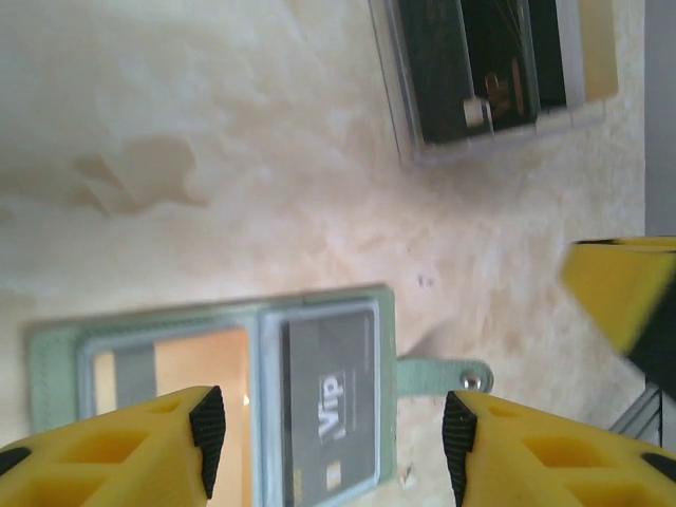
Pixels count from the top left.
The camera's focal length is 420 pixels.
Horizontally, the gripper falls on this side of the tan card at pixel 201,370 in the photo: right
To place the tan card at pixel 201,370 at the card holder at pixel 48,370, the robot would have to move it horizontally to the left in the image.
